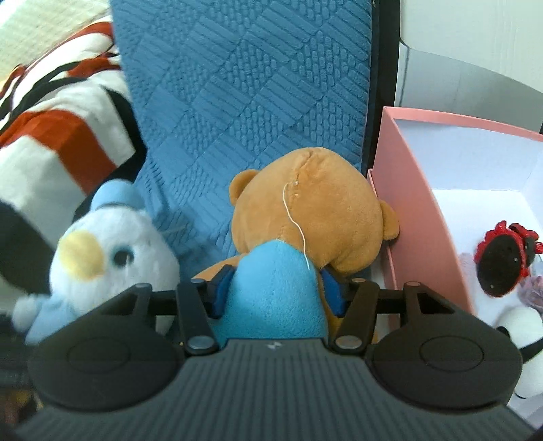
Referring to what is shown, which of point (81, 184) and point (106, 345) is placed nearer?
point (106, 345)

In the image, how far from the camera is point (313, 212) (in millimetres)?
129

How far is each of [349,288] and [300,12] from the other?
1.072 ft

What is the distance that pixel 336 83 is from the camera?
0.992ft

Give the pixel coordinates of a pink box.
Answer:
(407,189)

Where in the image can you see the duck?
[102,257]

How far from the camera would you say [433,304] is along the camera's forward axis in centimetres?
7.6

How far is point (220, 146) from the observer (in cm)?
38.8

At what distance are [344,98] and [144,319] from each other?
34.1cm

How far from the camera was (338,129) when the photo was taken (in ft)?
1.14

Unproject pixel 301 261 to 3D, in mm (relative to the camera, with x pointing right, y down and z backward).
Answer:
(12, 22, -118)

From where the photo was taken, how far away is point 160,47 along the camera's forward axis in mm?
297

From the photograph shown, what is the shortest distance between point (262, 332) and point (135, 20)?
449 mm

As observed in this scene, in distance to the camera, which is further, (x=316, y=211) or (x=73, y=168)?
(x=73, y=168)

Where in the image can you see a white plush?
(522,332)

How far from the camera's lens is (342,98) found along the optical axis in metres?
0.31

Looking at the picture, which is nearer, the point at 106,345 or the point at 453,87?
the point at 106,345

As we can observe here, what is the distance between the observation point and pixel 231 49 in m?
0.30

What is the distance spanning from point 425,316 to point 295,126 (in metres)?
0.34

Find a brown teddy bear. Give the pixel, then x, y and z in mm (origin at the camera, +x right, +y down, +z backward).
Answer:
[312, 210], at (19, -2, -129)

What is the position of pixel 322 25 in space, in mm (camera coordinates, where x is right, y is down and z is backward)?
(59, -243, -252)
